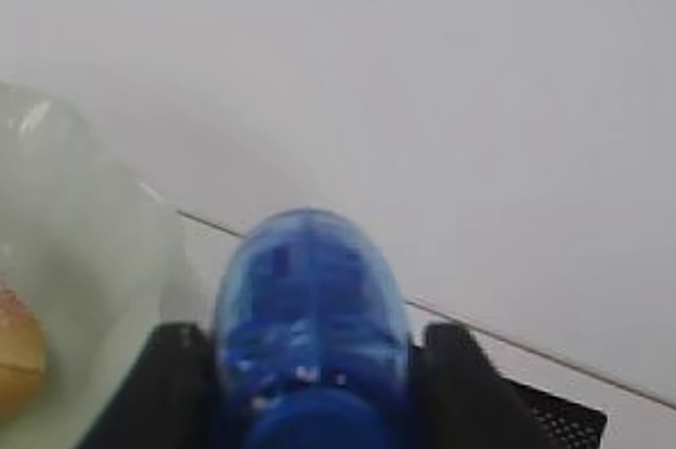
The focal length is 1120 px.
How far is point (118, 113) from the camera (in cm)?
47.7
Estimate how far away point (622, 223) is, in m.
0.43
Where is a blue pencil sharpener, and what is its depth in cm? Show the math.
Location: (312, 418)
Opposite edges: (222, 429), (412, 430)
Size in pixels = sqrt((412 - 222)^2 + (430 - 429)^2) = 190 px
Physical size ≈ 1.7 cm
Depth = focal length * physical size / size in pixels = 1120 * 1.7 / 190 = 10.0 cm
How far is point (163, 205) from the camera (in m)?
0.38
